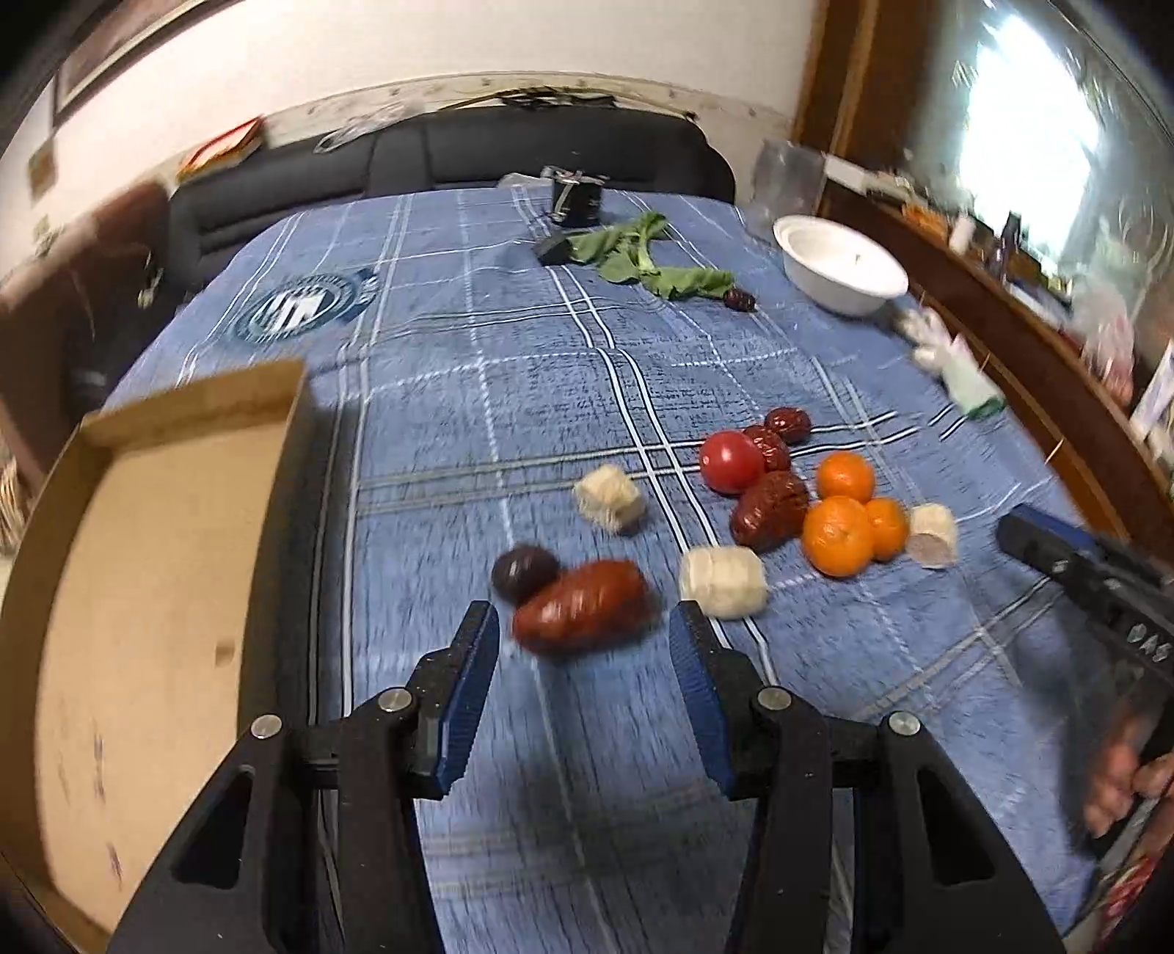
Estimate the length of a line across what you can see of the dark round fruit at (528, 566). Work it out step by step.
Physical span: about 2.4 cm
Edge pixels: (496, 590), (549, 552)
Span in pixels = sqrt((549 - 496)^2 + (590 - 552)^2) = 65 px
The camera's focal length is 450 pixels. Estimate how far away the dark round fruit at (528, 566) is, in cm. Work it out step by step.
Distance = focal length * physical span / span in pixels = 450 * 2.4 / 65 = 16.6 cm
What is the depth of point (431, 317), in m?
0.289
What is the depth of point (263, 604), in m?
0.124
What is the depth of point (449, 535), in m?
0.182
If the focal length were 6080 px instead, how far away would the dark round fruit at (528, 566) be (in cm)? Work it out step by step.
Distance = focal length * physical span / span in pixels = 6080 * 2.4 / 65 = 224.5 cm
